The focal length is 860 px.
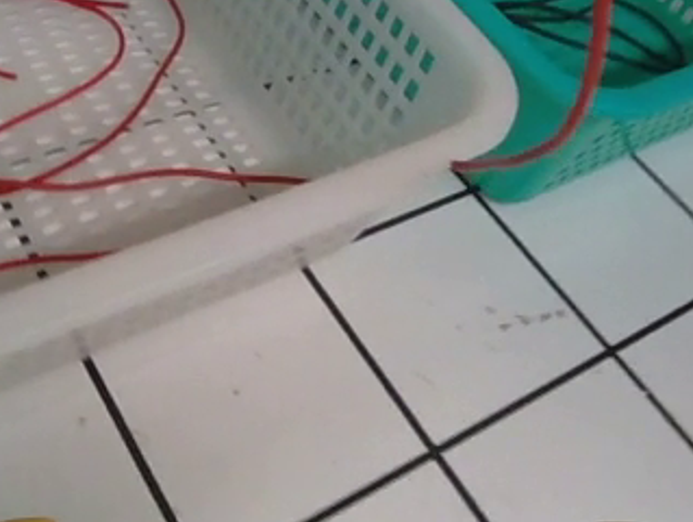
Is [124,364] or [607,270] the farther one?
[607,270]

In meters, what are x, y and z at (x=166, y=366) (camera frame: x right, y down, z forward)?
(-0.070, 0.041, 0.329)

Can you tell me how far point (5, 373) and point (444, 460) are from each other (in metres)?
0.164

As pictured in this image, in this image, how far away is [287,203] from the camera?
0.252 meters

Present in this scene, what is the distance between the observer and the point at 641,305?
398mm

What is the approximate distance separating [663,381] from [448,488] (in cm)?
11.5

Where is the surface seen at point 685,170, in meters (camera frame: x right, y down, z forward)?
(0.179, -0.048, 0.460)

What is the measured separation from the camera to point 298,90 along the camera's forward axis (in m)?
0.390

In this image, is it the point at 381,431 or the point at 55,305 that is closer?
the point at 55,305

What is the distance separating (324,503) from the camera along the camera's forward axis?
310mm

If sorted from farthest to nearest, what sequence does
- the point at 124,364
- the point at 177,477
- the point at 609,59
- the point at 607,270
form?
the point at 609,59 > the point at 607,270 > the point at 124,364 > the point at 177,477

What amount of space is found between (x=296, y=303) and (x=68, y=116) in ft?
0.456

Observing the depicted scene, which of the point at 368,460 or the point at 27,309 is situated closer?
the point at 27,309

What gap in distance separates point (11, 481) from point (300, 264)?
14.1 centimetres

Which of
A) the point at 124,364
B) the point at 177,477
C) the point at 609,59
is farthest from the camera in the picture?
the point at 609,59

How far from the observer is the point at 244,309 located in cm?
35.1

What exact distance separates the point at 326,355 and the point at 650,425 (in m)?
0.137

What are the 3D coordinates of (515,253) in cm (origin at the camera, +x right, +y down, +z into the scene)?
(7.8, -0.4, 40.0)

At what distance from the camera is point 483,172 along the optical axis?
1.319 feet

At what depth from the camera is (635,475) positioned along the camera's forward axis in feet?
1.128

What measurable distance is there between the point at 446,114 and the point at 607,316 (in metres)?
0.133

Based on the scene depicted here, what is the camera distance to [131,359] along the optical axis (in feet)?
1.073

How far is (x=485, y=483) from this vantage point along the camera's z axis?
1.077 ft
